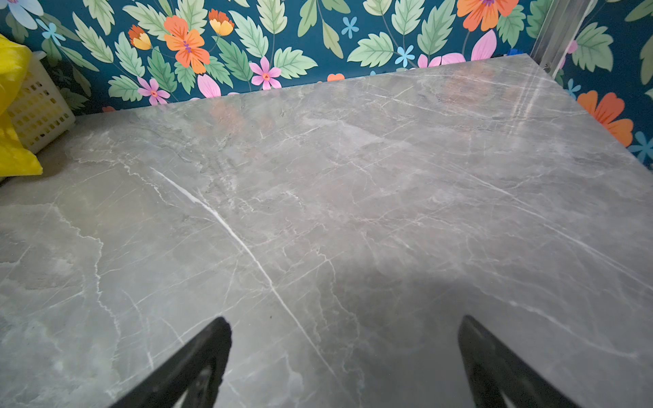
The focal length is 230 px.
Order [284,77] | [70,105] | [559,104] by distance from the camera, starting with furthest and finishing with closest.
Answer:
1. [70,105]
2. [284,77]
3. [559,104]

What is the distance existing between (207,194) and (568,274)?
33.6cm

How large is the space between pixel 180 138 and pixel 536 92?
0.500 m

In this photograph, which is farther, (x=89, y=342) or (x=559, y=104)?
(x=559, y=104)

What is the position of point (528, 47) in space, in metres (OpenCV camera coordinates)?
(0.305, -0.229, 0.373)

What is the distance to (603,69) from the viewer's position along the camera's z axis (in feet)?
0.976

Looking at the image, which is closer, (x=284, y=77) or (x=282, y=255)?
(x=282, y=255)

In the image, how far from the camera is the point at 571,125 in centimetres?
24.5

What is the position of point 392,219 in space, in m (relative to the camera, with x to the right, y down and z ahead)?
(0.046, 0.019, 0.207)

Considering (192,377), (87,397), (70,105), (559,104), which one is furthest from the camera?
(70,105)

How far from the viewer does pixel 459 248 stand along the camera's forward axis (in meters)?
0.183

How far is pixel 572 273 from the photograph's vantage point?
0.160 meters

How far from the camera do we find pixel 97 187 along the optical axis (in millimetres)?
309

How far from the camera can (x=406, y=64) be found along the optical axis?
0.403 m

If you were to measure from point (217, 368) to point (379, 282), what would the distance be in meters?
0.118

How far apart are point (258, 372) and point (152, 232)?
0.617 ft

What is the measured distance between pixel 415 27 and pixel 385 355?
420 millimetres

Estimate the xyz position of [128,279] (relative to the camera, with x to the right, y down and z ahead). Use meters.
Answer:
(-0.199, 0.072, 0.212)

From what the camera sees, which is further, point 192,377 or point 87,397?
point 87,397

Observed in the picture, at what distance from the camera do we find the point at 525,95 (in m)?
0.287

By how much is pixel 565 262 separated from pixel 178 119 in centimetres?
52.6

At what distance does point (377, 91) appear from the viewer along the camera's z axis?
34.7 cm

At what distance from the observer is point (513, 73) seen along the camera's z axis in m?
0.320
